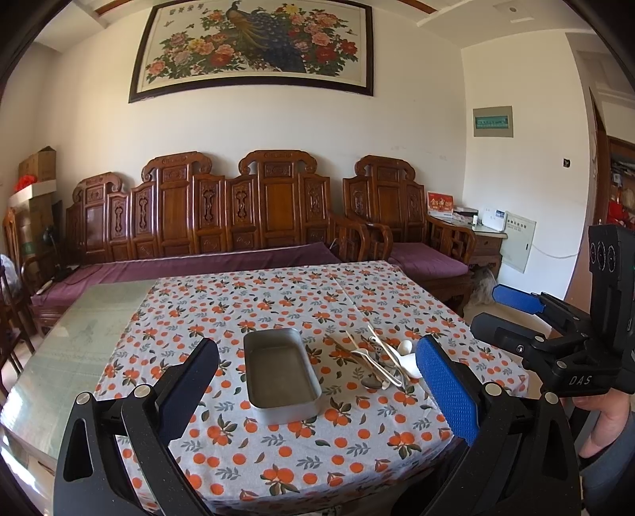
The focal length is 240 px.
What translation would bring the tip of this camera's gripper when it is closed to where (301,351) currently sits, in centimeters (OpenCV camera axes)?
(-3.6, 14.5, 39.0)

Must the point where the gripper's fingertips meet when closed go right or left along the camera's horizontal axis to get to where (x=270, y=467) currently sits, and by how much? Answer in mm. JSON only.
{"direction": "left", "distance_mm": 69}

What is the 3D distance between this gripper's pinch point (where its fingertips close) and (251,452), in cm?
31.7

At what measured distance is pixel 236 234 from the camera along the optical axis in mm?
1507

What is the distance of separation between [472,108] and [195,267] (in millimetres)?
2658

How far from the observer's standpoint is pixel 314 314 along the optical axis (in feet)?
2.23

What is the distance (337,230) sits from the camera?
1.47 meters

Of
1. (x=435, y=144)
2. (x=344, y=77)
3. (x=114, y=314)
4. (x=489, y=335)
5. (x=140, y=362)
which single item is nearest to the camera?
(x=489, y=335)

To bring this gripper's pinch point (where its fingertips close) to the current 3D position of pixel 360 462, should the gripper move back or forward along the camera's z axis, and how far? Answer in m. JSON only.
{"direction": "forward", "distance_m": 0.155}

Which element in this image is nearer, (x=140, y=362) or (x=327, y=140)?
(x=140, y=362)

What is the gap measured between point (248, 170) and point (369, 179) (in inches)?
33.71

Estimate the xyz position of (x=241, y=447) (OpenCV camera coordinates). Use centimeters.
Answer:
(-12.2, 28.4, 30.0)

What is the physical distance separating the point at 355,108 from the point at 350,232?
102.6cm

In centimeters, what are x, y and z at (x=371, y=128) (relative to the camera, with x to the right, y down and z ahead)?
(41.1, -106.8, 159.2)

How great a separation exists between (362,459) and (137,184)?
1906 millimetres

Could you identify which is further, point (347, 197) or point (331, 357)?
point (347, 197)

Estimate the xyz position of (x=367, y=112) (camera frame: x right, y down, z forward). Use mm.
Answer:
(380, -1187, 1536)

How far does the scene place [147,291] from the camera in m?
0.74

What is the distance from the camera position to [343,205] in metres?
1.76

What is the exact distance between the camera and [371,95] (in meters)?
1.47

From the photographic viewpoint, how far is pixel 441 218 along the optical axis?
5.749ft

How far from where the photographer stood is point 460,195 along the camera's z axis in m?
1.99

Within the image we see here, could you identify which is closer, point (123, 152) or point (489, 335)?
point (489, 335)

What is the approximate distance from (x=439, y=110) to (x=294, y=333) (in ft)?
7.29

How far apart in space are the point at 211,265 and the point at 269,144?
889 mm

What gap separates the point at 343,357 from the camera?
523 mm

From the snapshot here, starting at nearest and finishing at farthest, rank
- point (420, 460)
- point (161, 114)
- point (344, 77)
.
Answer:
point (420, 460) → point (161, 114) → point (344, 77)
